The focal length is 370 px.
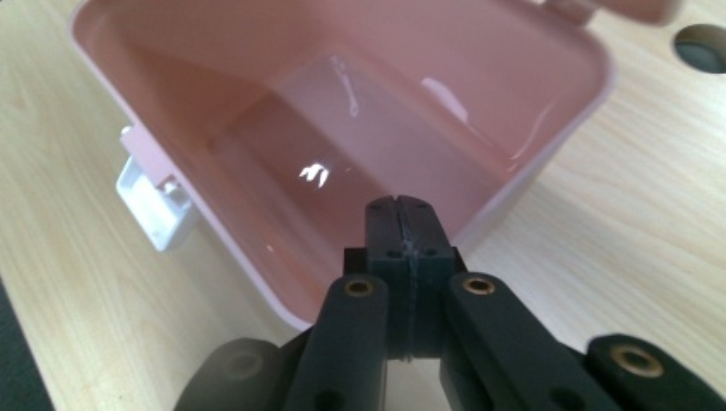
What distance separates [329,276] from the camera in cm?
24.7

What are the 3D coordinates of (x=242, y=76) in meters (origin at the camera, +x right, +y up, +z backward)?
(-0.092, 0.099, -0.284)

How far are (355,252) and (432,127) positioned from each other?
8.13 inches

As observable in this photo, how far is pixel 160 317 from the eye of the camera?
0.251 metres

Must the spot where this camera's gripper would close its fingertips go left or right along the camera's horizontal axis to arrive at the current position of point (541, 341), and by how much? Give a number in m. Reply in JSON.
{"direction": "right", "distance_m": 0.018}

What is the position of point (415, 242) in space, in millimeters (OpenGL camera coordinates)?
(12, -9, -86)

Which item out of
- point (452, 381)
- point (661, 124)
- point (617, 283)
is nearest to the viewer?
point (452, 381)

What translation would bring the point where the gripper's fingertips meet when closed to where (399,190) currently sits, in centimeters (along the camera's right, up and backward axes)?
(1.8, 1.7, -15.1)

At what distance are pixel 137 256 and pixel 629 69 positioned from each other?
395 mm

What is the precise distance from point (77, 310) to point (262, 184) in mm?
155

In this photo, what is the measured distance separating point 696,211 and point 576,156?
7.8 centimetres

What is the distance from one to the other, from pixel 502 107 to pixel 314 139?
136mm

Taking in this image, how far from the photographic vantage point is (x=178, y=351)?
0.241 m

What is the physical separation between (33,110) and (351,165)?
30.2 cm

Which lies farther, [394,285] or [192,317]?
[192,317]

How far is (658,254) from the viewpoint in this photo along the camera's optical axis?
0.760ft

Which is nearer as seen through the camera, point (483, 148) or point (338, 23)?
point (483, 148)

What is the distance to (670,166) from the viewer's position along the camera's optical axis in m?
0.251

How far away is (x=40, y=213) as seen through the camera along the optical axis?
29.2 cm

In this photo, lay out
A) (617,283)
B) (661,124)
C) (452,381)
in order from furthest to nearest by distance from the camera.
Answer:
1. (661,124)
2. (617,283)
3. (452,381)

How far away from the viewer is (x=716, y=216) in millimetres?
236

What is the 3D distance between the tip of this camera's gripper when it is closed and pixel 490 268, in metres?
0.152

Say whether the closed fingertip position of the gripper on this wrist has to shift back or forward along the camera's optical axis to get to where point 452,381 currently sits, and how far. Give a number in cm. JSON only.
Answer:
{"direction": "back", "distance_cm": 4.1}

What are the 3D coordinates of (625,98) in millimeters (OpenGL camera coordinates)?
(196, 79, -275)

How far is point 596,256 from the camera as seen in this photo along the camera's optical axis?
0.236 m

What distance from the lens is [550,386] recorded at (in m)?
0.048

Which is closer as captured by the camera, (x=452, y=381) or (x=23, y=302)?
(x=452, y=381)
